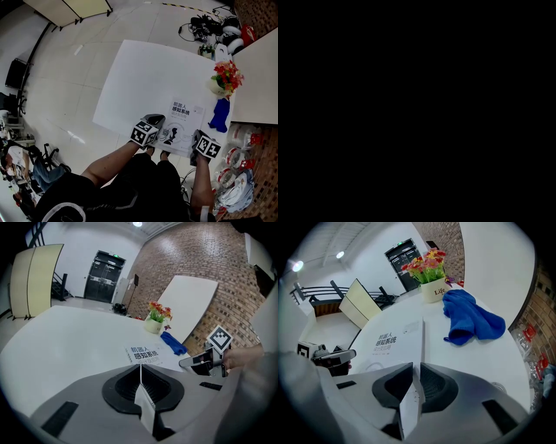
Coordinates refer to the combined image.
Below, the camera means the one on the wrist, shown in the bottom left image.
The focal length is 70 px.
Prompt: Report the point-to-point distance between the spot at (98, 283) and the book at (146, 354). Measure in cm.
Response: 521.7

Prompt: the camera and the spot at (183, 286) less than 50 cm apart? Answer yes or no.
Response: No

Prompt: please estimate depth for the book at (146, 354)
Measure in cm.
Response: 21.8

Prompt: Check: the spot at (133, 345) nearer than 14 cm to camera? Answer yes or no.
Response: No

